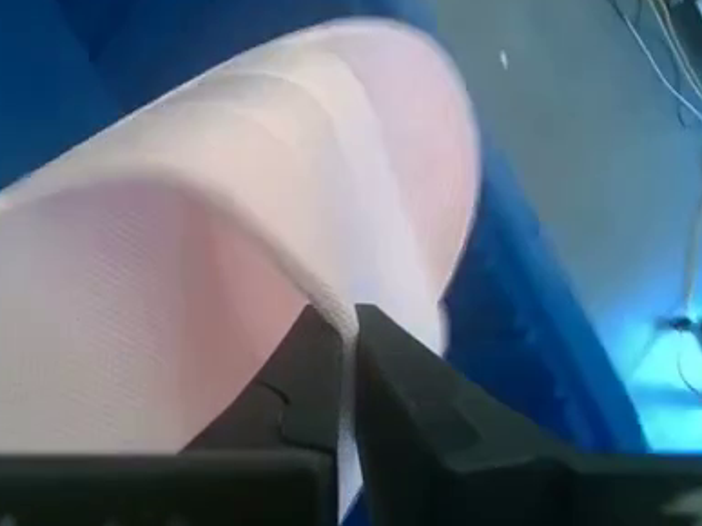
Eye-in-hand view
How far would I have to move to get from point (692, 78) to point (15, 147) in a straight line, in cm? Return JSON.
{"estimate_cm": 264.2}
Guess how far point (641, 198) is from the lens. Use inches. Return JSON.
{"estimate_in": 86.6}
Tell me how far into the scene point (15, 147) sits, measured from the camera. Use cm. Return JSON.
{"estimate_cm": 29.1}
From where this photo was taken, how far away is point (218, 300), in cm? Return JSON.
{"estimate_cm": 13.3}
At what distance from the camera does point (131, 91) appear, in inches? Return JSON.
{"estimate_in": 11.9}
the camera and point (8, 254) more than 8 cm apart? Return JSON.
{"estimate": true}
